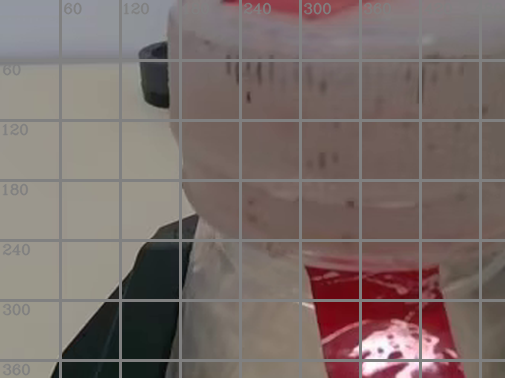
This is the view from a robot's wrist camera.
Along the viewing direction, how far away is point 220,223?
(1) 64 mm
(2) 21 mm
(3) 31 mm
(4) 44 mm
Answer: 1
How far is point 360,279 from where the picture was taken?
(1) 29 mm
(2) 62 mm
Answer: 2
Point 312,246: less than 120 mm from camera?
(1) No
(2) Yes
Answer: 2
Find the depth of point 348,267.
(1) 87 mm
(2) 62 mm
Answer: 2
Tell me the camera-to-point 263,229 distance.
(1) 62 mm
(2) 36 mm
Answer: 1
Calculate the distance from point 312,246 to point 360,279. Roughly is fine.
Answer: 6 mm
